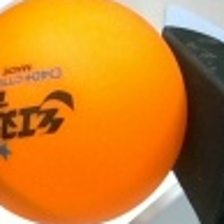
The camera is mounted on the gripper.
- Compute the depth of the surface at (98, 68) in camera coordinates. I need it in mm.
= 79
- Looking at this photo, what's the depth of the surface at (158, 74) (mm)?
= 85
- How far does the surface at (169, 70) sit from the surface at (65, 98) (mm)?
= 21
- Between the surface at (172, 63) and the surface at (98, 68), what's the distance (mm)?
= 17
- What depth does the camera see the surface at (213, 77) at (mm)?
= 85
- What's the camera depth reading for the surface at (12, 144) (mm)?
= 77
